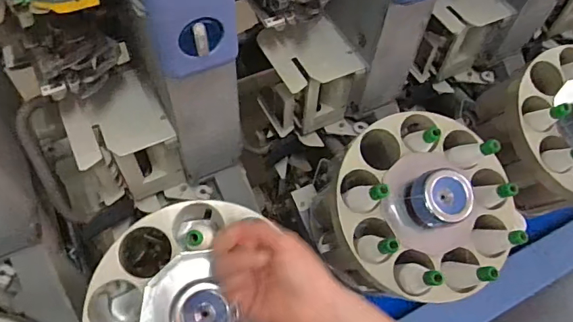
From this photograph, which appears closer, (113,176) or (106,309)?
(106,309)

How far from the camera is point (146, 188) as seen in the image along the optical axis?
740mm

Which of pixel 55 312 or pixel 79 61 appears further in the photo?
pixel 55 312

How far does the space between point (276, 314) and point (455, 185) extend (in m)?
0.299

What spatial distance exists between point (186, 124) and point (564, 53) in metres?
0.607

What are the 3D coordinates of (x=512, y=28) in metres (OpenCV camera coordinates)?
(0.412, -0.241, 0.828)

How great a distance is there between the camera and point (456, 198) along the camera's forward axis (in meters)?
0.563

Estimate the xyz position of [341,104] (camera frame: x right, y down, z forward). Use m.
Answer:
(0.100, -0.102, 0.825)

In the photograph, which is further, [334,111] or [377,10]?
[334,111]

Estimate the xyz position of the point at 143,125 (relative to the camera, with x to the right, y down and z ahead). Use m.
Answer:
(-0.204, -0.051, 0.648)

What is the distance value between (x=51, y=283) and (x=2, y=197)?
0.152 metres

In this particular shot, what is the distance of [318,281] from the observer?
38.6 cm

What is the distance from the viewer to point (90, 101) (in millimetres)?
656

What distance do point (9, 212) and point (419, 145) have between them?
0.554 metres

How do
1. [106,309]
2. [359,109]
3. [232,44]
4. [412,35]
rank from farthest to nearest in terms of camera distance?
[359,109] > [412,35] > [106,309] > [232,44]

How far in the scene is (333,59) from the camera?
74.6 centimetres

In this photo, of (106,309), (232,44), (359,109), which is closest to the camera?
(232,44)

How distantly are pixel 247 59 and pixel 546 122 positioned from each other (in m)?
0.587

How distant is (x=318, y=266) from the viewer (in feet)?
1.272

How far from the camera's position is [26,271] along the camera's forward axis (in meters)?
0.654

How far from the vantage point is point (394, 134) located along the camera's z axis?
2.036 ft

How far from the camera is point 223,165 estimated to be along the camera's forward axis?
702mm
